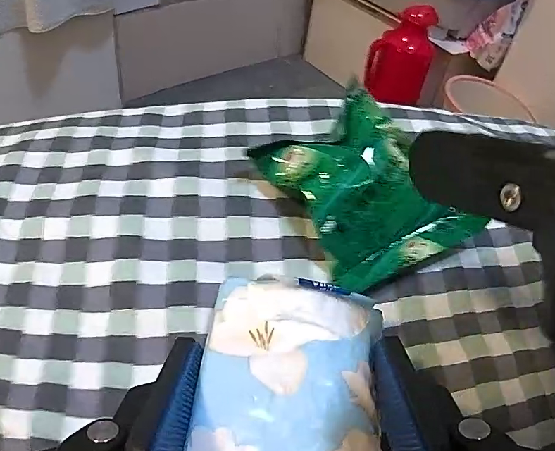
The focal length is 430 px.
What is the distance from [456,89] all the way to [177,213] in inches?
34.20

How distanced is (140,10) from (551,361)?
1035mm

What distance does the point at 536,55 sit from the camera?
31.15 inches

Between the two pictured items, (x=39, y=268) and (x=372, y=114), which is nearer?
(x=39, y=268)

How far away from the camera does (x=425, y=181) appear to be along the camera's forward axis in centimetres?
10.6

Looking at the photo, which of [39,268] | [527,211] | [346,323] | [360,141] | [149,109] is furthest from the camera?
[149,109]

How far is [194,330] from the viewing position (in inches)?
5.26

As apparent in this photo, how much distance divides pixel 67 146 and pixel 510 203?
175 millimetres

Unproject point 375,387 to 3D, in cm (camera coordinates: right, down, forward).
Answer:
(2.7, 4.4, 11.1)

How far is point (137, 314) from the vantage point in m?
0.135

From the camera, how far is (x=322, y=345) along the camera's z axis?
111mm

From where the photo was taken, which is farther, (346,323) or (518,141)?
(346,323)

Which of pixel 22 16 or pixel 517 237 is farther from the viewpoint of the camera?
pixel 22 16

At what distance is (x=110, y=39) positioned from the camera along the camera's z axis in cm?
88.1

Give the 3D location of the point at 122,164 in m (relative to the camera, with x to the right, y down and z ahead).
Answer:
(-0.065, -0.026, 0.174)

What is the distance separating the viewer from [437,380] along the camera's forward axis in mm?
130

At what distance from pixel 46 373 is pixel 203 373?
5.4cm

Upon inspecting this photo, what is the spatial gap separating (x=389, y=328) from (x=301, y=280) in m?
0.041

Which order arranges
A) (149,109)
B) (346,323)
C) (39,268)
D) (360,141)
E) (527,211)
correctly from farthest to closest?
(149,109) > (360,141) > (39,268) > (346,323) > (527,211)

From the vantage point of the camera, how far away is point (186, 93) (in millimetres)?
1106

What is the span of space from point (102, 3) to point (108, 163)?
0.801m

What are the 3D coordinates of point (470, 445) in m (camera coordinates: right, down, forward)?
(0.037, 0.042, 0.069)

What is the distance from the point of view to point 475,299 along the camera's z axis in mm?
151
